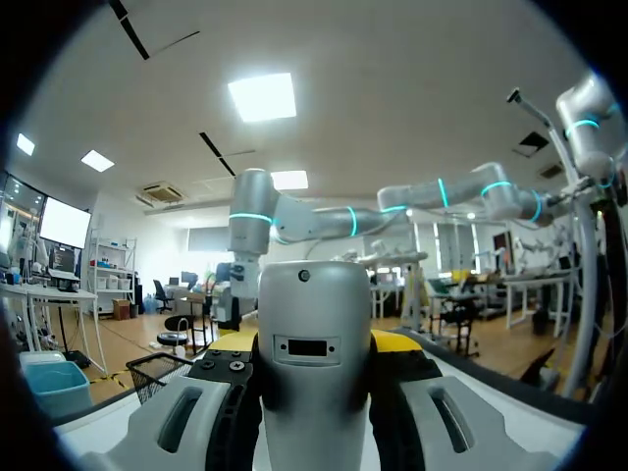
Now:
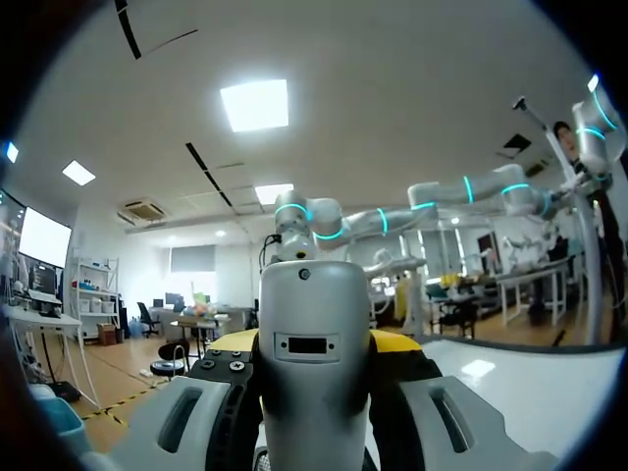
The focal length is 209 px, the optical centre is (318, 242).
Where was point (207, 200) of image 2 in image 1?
[223, 184]
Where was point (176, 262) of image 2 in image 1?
[193, 242]
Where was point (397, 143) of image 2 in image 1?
[408, 134]
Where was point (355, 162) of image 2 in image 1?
[366, 151]
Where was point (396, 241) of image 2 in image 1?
[408, 232]
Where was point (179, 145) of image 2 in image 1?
[192, 135]
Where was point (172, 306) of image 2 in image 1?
[187, 284]
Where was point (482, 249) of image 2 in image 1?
[496, 248]
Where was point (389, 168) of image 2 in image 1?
[400, 158]
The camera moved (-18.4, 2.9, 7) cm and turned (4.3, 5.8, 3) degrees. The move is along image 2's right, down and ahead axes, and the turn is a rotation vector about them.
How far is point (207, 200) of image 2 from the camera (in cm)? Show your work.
In image 1: (223, 184)
Lens distortion: too large to triangulate
Estimated depth ≈ 317.1 cm
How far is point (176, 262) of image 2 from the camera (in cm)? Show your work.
In image 1: (193, 242)
Lens distortion: too large to triangulate
Estimated depth ≈ 445.6 cm
